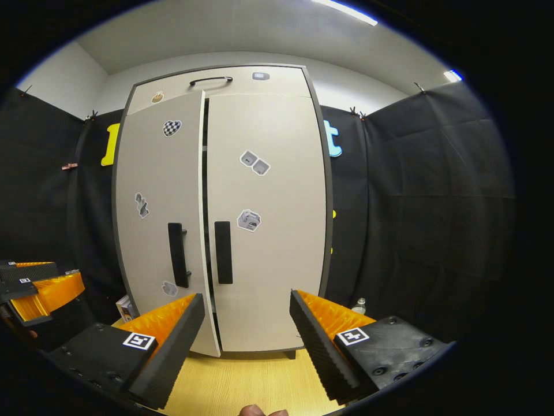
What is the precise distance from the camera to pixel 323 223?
39.7 cm

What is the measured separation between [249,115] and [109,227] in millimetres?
913

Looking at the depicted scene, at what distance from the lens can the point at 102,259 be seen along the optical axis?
25.07 inches

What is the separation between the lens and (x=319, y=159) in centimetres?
39.6

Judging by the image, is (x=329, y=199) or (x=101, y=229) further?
(x=101, y=229)

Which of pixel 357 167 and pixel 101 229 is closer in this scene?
pixel 101 229

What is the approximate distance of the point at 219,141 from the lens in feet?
1.149

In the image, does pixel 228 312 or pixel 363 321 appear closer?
pixel 363 321

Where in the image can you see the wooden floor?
(240, 381)

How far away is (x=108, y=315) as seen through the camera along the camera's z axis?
0.595 metres

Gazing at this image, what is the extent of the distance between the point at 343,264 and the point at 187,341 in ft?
3.961

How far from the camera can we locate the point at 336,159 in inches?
43.49

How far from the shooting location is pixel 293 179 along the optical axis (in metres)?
0.382

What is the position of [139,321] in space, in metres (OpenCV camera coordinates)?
(-0.078, 0.079, 0.068)

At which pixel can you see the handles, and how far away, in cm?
[223,252], 33.7 cm

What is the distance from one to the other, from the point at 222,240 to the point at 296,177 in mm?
209

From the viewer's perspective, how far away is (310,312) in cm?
10.2

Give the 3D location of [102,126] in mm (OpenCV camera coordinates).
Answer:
(-992, -583, 620)

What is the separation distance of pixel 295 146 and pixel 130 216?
1.338ft
